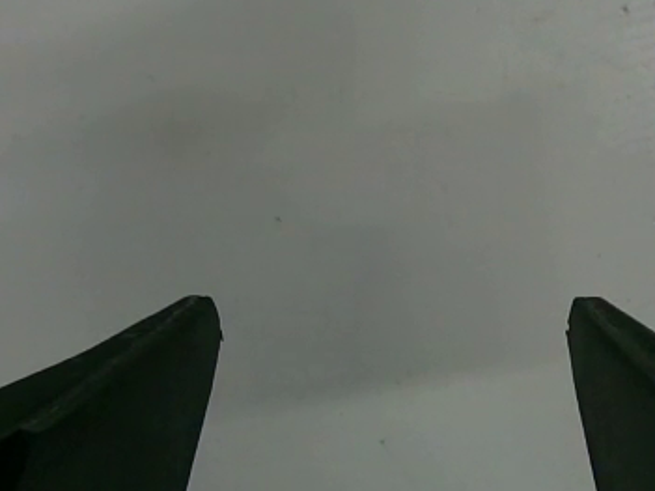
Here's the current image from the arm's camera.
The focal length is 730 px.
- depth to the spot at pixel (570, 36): 21.4 cm
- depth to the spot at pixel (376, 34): 23.1 cm
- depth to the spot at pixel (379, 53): 23.2 cm
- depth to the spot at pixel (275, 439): 28.7 cm
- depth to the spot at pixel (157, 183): 26.9 cm
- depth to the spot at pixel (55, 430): 9.0 cm
